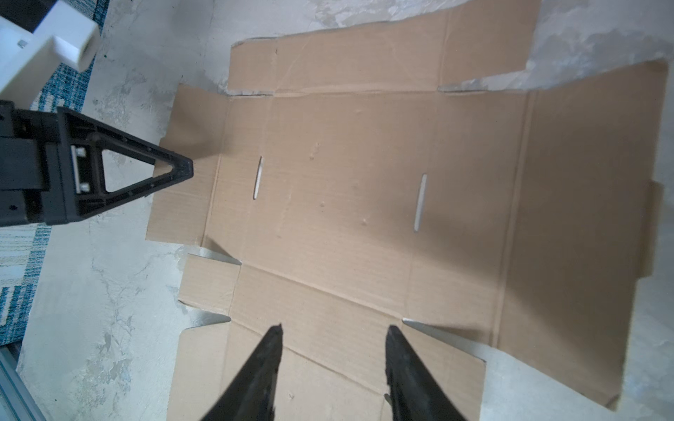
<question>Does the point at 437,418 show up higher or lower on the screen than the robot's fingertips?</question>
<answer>lower</answer>
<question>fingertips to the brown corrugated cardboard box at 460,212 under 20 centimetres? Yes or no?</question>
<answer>yes</answer>
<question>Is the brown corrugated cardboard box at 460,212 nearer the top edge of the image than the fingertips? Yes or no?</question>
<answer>yes</answer>
